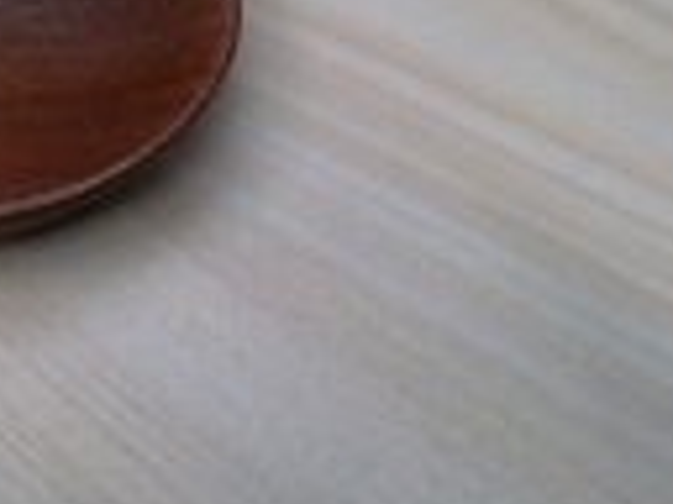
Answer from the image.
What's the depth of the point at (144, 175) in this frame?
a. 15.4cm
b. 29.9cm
a
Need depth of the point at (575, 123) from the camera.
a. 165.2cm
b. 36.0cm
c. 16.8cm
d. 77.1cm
c
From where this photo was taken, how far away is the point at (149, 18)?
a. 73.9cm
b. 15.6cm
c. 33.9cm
b
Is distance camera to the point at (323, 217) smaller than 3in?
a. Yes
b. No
b
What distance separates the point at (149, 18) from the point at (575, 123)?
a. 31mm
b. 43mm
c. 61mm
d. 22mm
c
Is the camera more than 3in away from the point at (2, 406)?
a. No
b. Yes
b
